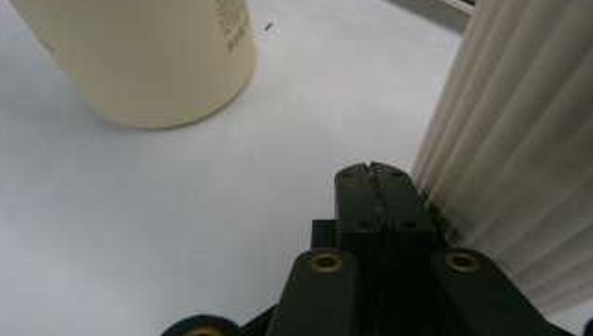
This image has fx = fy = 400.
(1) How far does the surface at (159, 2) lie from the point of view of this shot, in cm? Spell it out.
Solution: Thirteen centimetres.
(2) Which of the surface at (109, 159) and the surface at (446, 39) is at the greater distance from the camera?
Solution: The surface at (446, 39).
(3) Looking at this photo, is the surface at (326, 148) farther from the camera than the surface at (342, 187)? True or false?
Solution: True.
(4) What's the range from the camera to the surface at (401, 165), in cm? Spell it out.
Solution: Sixteen centimetres.
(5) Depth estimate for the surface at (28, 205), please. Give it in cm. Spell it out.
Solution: Sixteen centimetres.
